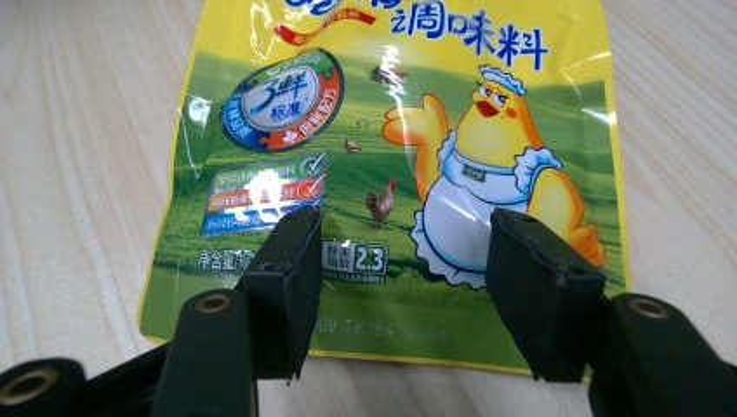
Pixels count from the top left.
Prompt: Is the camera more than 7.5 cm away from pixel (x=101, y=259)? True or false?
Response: True

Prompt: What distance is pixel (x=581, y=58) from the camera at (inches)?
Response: 5.5 in

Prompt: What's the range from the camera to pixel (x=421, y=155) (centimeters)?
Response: 11.2 cm

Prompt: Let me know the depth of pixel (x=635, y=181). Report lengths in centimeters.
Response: 13.6 cm

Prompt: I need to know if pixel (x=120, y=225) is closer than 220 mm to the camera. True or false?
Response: True

